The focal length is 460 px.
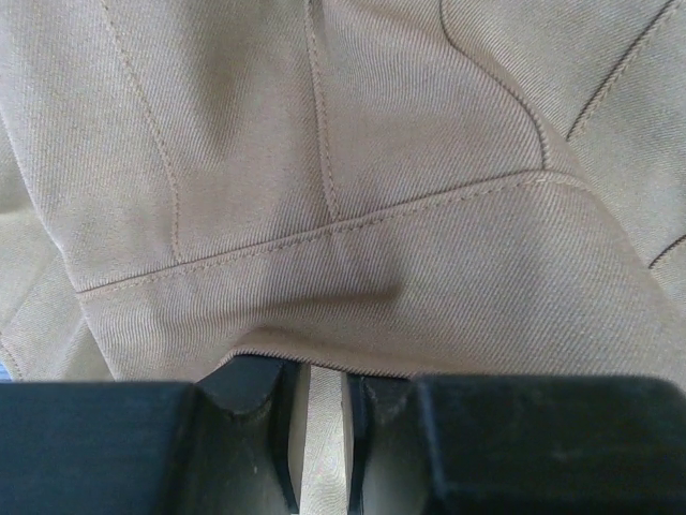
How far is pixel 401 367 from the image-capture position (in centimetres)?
8.3

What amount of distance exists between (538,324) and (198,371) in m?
0.072

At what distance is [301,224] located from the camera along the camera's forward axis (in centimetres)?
9.3

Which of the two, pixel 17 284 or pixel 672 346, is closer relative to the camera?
pixel 672 346

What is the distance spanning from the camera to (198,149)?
0.094m

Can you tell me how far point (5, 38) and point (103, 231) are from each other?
1.54 inches

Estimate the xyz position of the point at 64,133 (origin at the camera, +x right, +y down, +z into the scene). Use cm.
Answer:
(-5.5, -2.4, 8.9)

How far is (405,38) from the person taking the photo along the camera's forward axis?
8.3cm

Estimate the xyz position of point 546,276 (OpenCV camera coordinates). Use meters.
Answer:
(0.033, 0.003, 0.075)

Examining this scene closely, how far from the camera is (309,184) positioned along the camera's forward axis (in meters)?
0.092

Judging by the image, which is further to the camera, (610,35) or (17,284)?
(17,284)

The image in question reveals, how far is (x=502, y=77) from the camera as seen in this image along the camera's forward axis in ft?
0.268

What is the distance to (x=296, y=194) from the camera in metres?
0.093

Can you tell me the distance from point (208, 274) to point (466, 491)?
78 millimetres

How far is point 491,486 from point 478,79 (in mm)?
68

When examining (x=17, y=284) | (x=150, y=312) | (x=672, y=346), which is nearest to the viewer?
(x=672, y=346)

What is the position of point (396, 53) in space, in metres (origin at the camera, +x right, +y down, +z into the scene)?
(0.010, -0.037, 0.084)

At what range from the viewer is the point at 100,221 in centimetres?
9.8

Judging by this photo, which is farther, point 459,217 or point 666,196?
point 666,196

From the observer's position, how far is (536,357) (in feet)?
0.254

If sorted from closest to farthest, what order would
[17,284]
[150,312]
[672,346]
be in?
[672,346] < [150,312] < [17,284]

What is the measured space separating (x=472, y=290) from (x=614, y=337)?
0.075 feet

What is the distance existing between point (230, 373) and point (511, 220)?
5.5cm
